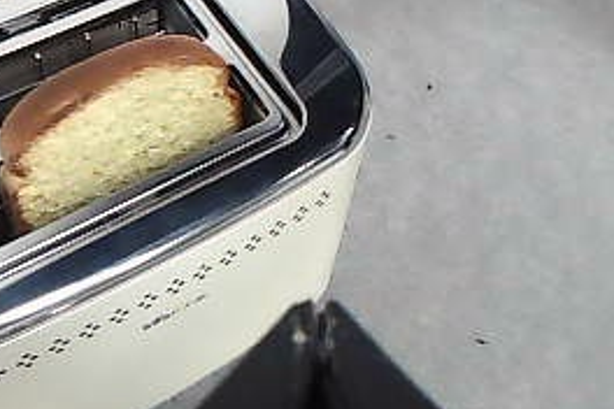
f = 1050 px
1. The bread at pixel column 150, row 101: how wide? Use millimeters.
It's about 54 millimeters across.
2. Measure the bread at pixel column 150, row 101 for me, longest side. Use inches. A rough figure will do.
around 4 inches
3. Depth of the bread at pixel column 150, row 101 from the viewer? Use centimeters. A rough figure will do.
43 centimeters from the camera.
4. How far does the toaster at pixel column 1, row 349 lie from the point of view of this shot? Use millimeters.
Looks like 402 millimeters.
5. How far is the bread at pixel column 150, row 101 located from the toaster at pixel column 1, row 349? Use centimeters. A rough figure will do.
About 11 centimeters.
